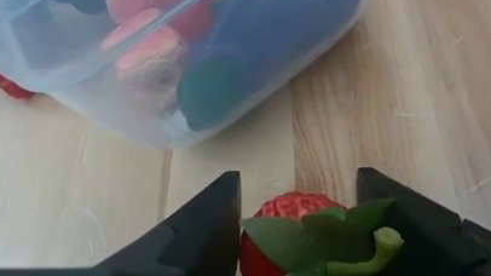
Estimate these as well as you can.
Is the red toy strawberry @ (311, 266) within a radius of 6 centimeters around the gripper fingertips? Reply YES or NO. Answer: YES
